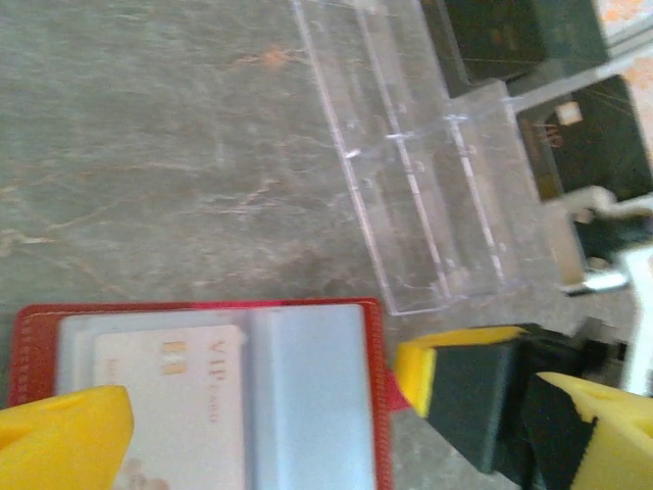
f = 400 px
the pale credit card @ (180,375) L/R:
left
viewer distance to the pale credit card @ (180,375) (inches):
6
